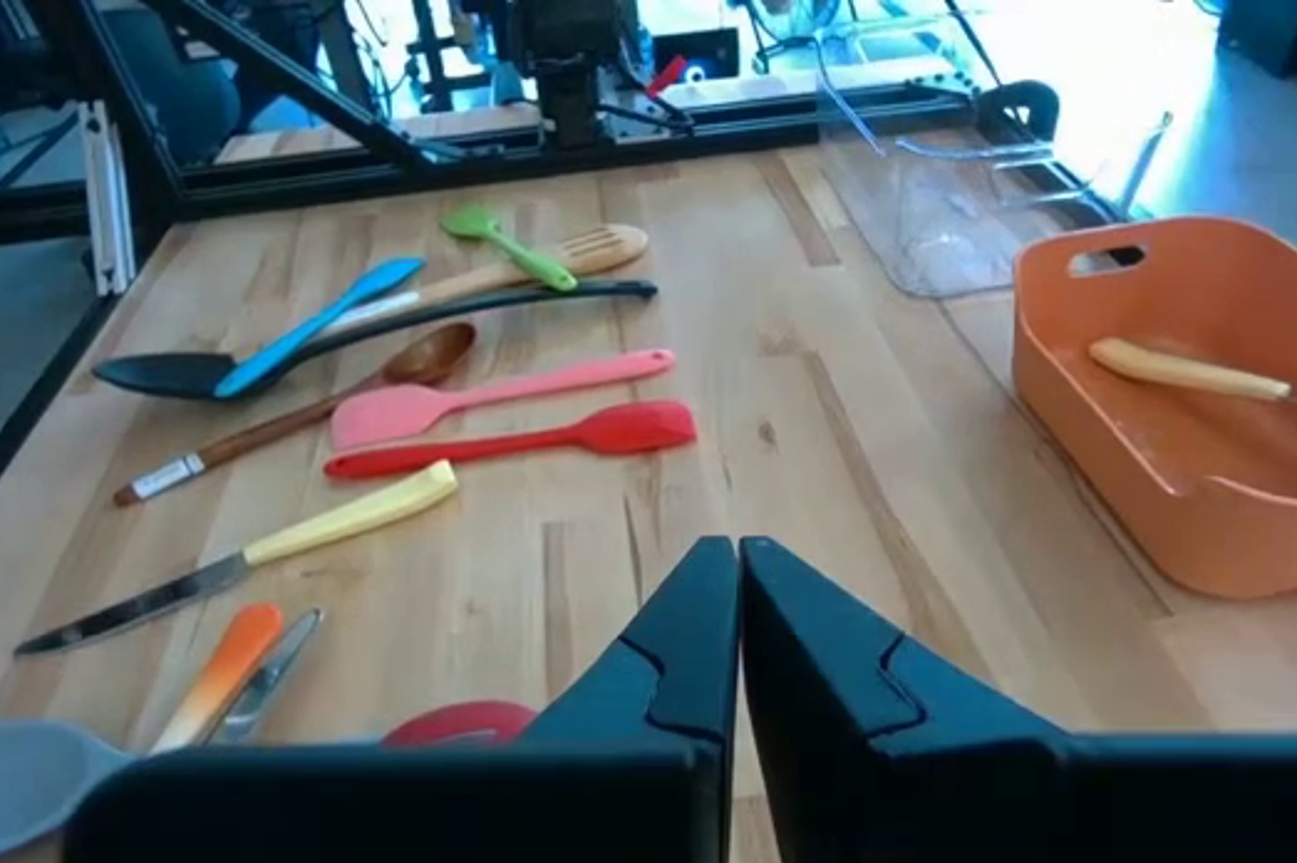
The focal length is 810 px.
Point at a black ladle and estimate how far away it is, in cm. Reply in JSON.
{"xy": [177, 375], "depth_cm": 49.1}
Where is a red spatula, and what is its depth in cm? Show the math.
Pixel: (636, 425)
Edges: (326, 471), (694, 419)
Apparent span = sqrt((694 - 326)^2 + (471 - 419)^2) = 372 px
True span: about 20.8 cm
Depth = focal length * true span / apparent span = 810 * 20.8 / 372 = 45.3 cm
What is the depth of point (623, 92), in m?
0.73
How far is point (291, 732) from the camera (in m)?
0.34
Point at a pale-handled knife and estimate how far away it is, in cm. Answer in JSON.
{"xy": [425, 487], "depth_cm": 42.6}
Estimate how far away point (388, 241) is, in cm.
64.9
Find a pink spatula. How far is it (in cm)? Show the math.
Pixel: (388, 412)
Edges: (332, 427), (668, 350)
Apparent span = sqrt((668 - 332)^2 + (427 - 350)^2) = 345 px
True span: about 20.7 cm
Depth = focal length * true span / apparent span = 810 * 20.7 / 345 = 48.6 cm
